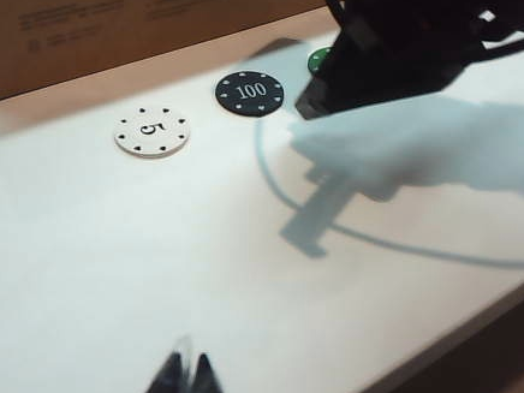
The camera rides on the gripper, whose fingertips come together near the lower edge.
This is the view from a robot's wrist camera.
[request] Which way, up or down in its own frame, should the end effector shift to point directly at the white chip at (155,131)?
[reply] Down.
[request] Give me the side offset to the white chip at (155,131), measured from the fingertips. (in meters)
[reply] Left by 0.035 meters.
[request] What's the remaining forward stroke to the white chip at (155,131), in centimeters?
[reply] 18.4 centimeters.
